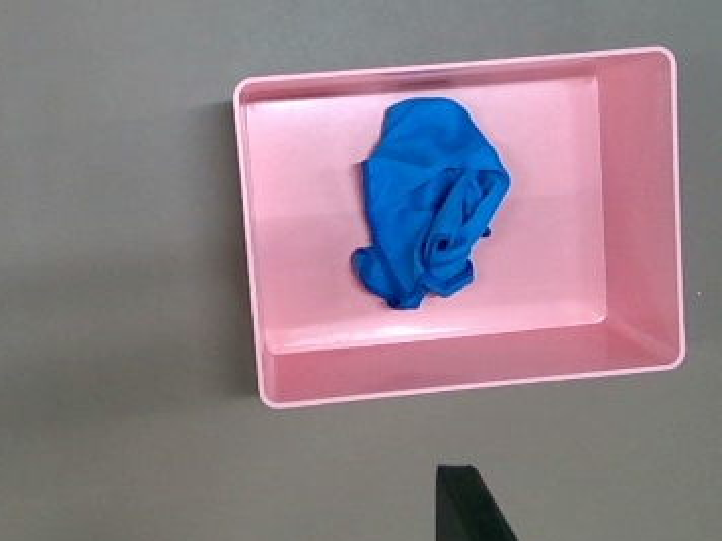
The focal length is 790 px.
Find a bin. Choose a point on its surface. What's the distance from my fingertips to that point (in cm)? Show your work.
Where the fingertips would meet: pixel (204, 483), depth ≈ 16.4 cm
Bin: pixel (637, 215), depth ≈ 62.2 cm
Ahead = object depth - fingertip depth = 62.2 - 16.4 = 45.8 cm
Right of the fingertips ≈ 31.4 cm
Down from the fingertips ≈ -4.5 cm
Distance = √(ahead² + right² + down²) = √(45.8² + 31.4² + (-4.5)²) = 55.7 cm
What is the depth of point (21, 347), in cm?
66.1
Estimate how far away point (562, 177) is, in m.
0.66
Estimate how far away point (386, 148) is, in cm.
63.3
